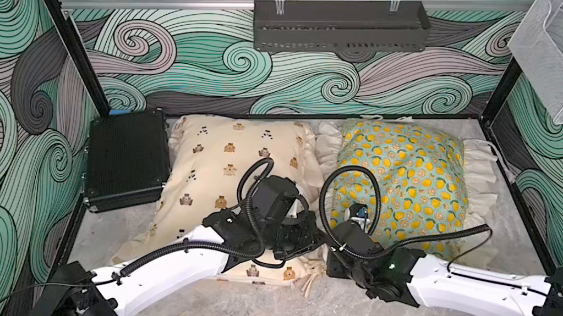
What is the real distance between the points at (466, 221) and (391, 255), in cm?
41.2
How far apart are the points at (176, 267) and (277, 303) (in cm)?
42.5
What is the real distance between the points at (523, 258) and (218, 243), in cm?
77.4
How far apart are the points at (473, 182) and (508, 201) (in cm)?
9.7
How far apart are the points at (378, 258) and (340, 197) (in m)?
0.27
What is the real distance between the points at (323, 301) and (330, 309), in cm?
2.2
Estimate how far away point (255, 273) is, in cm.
87.0
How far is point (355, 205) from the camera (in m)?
0.81
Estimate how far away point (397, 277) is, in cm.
59.9
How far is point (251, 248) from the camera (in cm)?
59.9
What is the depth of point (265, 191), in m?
0.63
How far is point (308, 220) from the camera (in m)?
0.71
